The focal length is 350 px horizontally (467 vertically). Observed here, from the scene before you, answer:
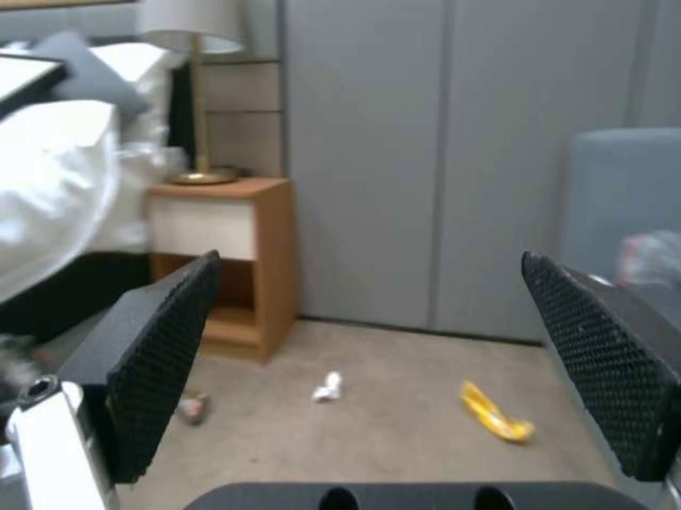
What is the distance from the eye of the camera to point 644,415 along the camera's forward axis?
0.074 metres

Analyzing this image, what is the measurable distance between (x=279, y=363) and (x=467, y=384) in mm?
608

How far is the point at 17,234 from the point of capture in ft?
2.312

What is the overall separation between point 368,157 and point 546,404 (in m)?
0.831

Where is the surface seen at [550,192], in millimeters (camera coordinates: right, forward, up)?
(711, 1164, 157)

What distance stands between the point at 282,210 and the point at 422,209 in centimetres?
51.6

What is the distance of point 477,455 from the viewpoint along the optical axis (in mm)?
849

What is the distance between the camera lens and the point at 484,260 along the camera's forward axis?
4.169ft

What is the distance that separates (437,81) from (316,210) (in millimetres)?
562

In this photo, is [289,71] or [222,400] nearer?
[222,400]

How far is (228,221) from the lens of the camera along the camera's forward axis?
3.564 ft

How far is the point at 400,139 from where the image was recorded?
48.90 inches

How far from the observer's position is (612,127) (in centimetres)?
108.2

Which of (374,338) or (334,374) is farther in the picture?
(374,338)

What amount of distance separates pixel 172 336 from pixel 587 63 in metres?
1.350

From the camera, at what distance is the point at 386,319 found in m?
1.414

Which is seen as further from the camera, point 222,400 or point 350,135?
point 350,135

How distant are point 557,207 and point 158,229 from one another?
1345 millimetres

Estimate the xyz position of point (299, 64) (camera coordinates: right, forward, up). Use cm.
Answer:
(-14.9, 126.1, 51.8)

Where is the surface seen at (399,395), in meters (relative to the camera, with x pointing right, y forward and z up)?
(0.179, 1.046, -0.322)

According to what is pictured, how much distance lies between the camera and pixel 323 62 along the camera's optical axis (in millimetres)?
1242
